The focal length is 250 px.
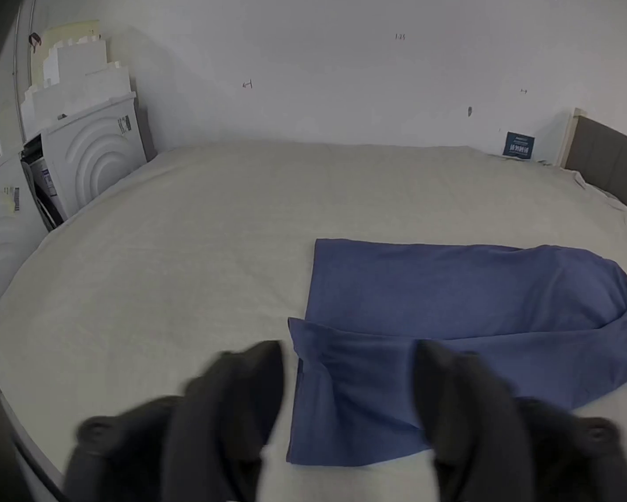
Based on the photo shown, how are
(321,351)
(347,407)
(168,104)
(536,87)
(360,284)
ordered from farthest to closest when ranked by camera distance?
(168,104), (536,87), (360,284), (321,351), (347,407)

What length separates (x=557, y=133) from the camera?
0.738 meters

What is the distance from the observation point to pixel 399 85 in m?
0.824

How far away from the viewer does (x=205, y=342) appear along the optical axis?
30.4cm

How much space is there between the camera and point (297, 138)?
1.038m

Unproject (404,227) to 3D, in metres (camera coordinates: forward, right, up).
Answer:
(0.462, 0.177, 0.045)

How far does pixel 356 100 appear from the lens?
0.895m

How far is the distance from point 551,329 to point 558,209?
0.479 meters

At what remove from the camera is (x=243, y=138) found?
1074 mm

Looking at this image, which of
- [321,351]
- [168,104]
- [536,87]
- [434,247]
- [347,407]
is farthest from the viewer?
[168,104]

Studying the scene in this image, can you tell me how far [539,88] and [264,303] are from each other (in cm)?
138.8

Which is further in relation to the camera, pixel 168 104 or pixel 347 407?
pixel 168 104

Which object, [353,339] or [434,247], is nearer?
[353,339]

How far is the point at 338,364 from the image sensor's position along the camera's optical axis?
10.69 inches

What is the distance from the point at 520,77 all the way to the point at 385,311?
120.6 cm

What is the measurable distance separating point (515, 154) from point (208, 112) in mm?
1503

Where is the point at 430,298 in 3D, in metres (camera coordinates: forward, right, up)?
(0.327, 0.165, -0.070)

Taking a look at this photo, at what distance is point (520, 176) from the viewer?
64.9cm

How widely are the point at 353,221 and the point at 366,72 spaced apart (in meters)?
0.744

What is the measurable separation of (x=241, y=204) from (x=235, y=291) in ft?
0.859

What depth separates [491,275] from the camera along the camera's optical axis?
1.118 feet

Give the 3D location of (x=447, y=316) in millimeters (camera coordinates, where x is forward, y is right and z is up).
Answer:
(301, 180, -93)

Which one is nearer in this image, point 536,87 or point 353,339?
point 353,339
